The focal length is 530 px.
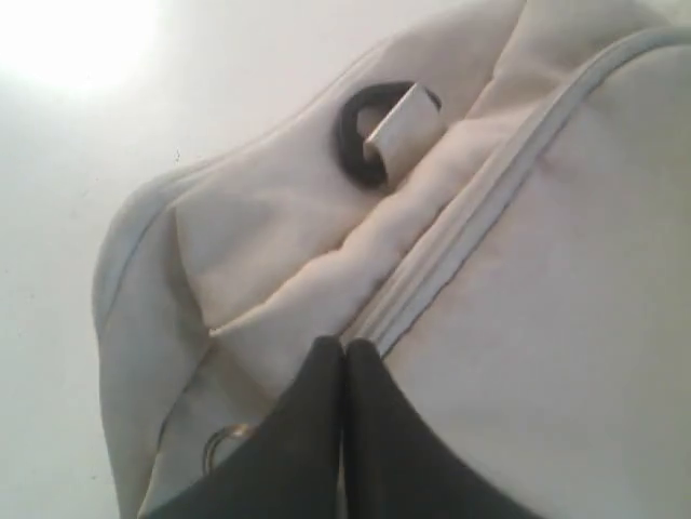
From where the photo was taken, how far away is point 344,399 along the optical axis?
0.09 m

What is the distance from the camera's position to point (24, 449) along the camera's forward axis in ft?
1.02

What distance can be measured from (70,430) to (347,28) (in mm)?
337

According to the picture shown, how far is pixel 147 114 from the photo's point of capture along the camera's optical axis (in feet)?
1.35

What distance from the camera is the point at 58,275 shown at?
1.183ft

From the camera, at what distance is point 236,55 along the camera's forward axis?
1.393 feet

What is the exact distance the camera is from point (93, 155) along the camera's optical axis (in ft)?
1.32

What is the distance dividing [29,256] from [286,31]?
253 mm

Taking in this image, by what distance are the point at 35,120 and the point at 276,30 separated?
8.03 inches

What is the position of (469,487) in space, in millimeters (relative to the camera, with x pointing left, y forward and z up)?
(-16, 67, -31)

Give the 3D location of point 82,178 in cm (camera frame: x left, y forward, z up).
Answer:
(19.1, 39.3, 4.3)

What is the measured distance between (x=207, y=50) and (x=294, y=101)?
0.309 feet

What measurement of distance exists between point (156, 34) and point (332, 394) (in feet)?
1.43

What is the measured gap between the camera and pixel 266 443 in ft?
0.25

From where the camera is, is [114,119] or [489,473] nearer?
[489,473]

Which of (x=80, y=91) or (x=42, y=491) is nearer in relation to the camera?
(x=42, y=491)

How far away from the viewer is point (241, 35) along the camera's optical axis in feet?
1.42

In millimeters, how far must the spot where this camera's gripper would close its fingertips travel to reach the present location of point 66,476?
260

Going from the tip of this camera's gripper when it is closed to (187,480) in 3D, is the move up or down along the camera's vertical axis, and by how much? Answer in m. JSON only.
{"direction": "down", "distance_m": 0.051}

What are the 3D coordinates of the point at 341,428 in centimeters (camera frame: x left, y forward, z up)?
(0.0, 9.6, -3.4)

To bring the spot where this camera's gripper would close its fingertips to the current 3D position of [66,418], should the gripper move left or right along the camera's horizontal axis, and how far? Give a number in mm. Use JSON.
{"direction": "left", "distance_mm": 163}

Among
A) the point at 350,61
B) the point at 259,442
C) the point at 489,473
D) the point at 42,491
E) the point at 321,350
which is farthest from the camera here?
the point at 350,61

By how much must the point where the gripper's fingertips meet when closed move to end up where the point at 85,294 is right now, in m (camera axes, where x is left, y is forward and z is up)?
(0.168, 0.231, -0.005)

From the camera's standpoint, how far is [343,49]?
41.2 centimetres

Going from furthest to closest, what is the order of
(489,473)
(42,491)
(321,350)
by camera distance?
(42,491), (489,473), (321,350)
